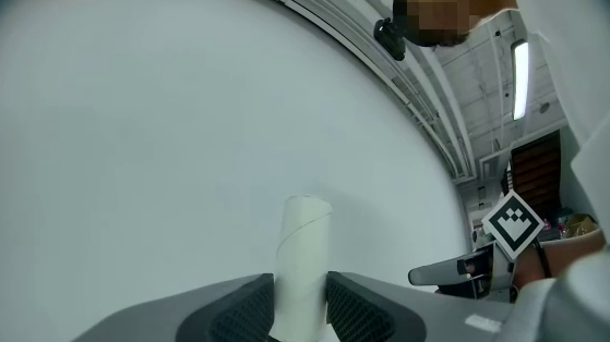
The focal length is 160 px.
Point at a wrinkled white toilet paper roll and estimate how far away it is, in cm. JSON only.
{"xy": [303, 245], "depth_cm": 11.5}
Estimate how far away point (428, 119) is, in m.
1.589
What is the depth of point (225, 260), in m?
0.262
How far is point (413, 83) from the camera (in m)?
1.215
